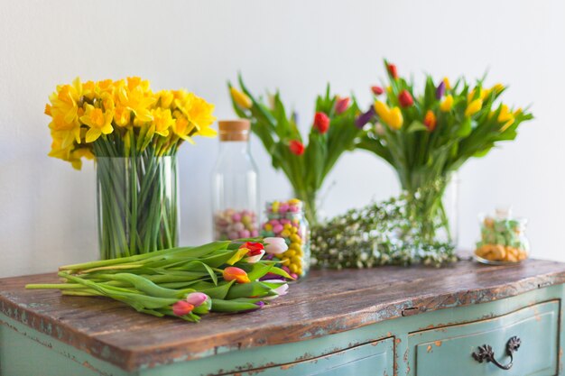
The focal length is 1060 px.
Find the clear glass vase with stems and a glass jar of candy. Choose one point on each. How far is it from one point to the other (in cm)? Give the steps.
Clear glass vase with stems: at (136, 205), depth ≈ 175.2 cm
Glass jar of candy: at (235, 184), depth ≈ 199.2 cm
Offset in the image plane ≈ 15.6 cm
Depth offset = 199.2 − 175.2 = 24.0 cm
Distance = √(offset in the image plane² + depth offset²) = √(15.6² + 24.0²) = 28.6 cm
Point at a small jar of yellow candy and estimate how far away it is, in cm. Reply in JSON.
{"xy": [291, 234], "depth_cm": 185.6}
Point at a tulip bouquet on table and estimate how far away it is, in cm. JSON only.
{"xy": [183, 279], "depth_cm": 162.3}
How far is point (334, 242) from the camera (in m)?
2.013
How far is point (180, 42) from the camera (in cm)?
202.1
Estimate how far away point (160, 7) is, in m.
1.988
